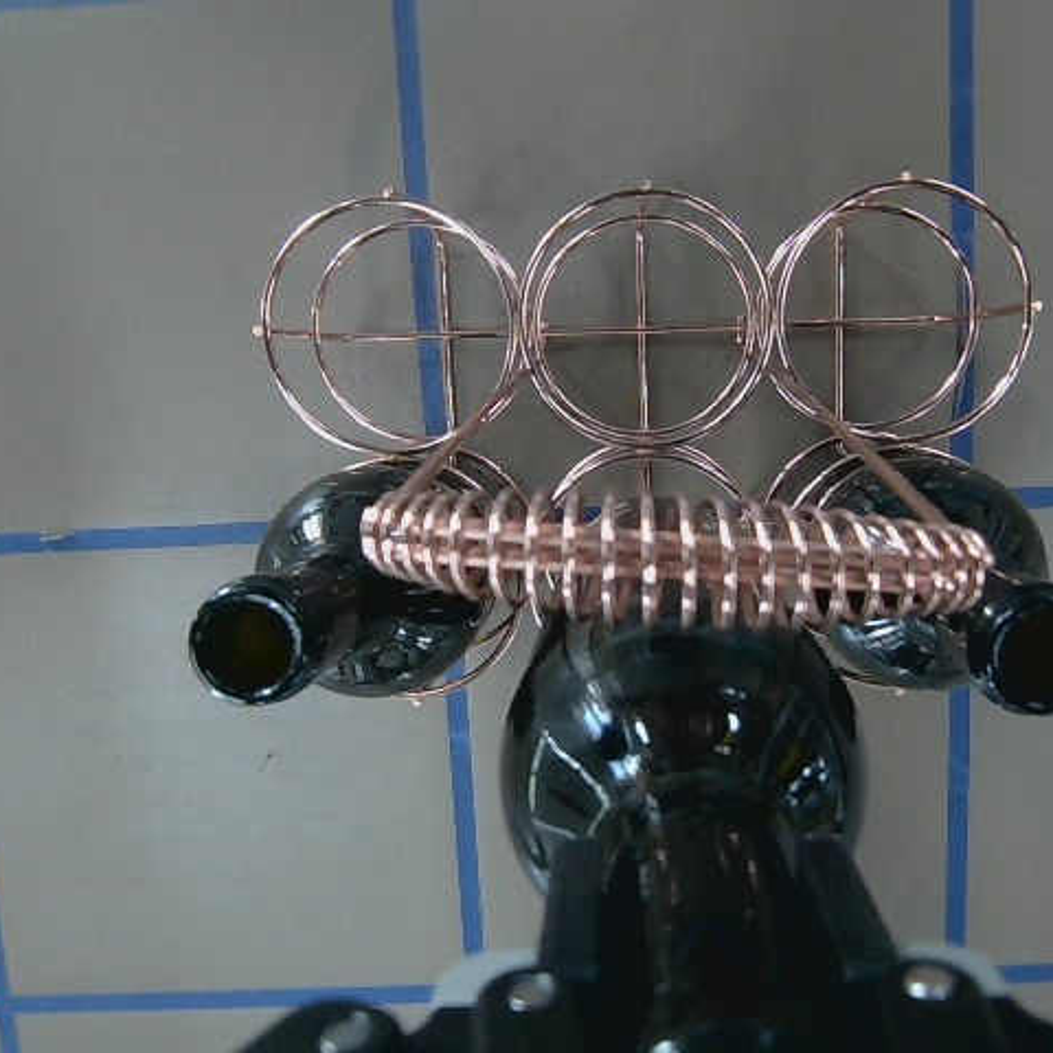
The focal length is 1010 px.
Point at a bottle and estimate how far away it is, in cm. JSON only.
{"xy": [319, 615], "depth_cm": 22.6}
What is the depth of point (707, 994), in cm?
11.7
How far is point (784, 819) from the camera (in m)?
0.163
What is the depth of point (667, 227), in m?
0.448
